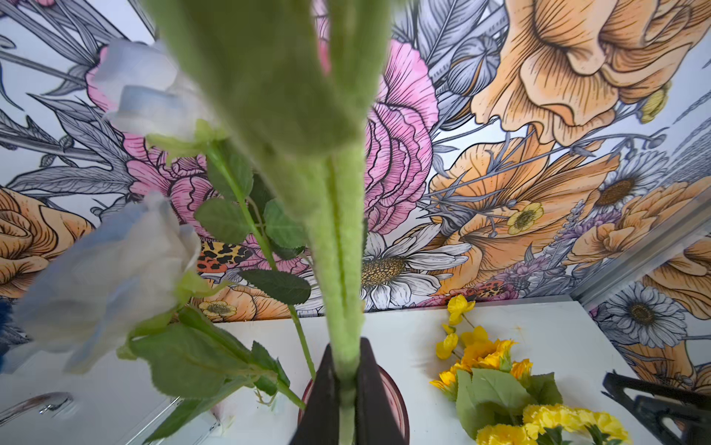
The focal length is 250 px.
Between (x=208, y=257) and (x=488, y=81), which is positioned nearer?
(x=488, y=81)

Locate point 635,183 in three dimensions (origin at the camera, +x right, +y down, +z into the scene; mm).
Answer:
(447, -47, 386)

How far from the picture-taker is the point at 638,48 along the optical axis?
249 millimetres

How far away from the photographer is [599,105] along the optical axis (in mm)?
286

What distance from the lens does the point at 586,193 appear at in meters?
0.38

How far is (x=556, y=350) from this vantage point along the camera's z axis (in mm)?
515

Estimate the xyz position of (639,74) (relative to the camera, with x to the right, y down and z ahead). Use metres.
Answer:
(0.315, -0.142, 0.269)

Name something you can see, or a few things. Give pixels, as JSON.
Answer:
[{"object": "pink glass vase", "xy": [397, 405]}]

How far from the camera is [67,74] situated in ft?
0.64

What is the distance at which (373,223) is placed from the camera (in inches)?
14.13

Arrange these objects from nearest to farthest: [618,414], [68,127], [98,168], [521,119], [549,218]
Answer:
[68,127] → [98,168] → [521,119] → [549,218] → [618,414]

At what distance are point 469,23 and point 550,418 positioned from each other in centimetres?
45.8

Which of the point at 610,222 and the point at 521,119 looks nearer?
the point at 521,119

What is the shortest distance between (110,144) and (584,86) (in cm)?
48.5

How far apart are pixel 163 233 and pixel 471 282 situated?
21.61 inches

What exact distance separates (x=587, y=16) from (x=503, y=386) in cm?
43.8

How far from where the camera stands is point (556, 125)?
295 mm

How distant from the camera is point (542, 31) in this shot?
0.23 m
